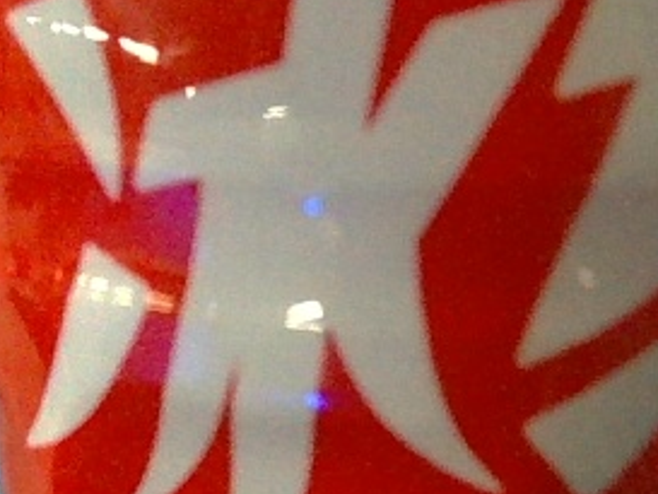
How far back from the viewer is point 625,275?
0.182 feet

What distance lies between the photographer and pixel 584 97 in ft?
0.172

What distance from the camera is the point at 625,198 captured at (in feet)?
0.178

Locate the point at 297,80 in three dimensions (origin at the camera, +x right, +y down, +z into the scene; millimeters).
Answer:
(-2, -9, 51)

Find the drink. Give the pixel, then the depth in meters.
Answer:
(430, 143), 0.052 meters

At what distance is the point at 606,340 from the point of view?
0.056m

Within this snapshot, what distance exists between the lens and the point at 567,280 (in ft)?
0.180

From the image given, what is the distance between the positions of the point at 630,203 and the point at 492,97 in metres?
0.010

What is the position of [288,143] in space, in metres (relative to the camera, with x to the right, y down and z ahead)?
(-0.002, -0.006, 0.052)

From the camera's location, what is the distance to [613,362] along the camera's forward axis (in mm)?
56

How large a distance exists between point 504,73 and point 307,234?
14 mm

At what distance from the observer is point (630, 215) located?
0.179ft

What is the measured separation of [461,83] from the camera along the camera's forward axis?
0.168ft
